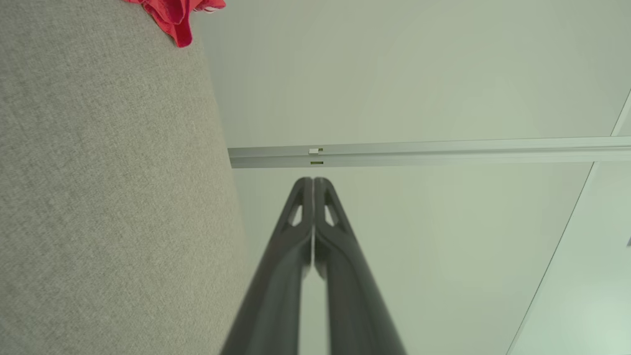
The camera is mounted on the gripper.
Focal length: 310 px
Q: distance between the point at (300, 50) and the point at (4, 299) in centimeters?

63.6 cm

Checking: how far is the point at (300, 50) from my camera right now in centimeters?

65.9 cm

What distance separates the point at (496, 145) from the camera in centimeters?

76.2 cm

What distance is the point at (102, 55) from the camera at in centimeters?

19.3 cm

